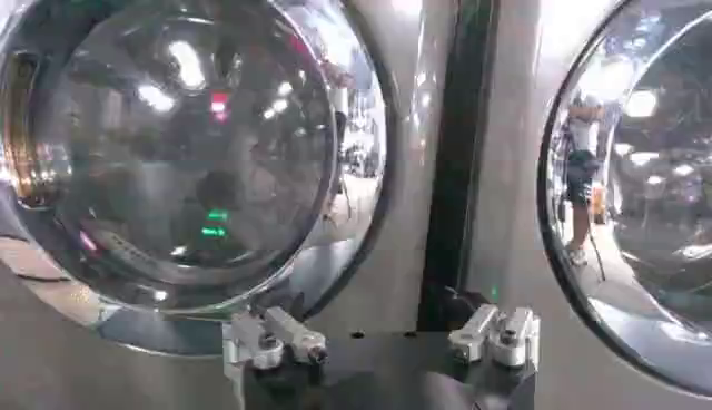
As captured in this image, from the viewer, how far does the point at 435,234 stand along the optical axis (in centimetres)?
56.2

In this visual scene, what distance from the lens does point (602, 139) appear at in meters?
0.50

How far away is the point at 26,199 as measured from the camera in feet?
1.63

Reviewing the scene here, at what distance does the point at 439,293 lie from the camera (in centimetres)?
56.6

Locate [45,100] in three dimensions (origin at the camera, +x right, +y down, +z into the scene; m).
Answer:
(-0.434, -0.153, 0.501)

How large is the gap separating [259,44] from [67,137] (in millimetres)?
306

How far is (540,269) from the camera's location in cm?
54.2

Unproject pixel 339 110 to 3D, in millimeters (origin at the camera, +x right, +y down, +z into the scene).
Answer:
(-28, -136, 496)

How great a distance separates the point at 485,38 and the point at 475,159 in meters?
0.17

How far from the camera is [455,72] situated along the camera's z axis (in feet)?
1.74

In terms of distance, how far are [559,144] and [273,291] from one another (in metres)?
0.45

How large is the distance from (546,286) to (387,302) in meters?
0.24

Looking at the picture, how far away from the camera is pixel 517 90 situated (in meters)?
0.50

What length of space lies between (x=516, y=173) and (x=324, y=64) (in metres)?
0.31

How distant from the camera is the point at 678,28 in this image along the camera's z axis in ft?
1.55

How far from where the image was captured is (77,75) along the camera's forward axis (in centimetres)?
50.7

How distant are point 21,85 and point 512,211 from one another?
685mm

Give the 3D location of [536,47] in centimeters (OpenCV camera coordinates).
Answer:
(23.6, -22.0, 48.8)
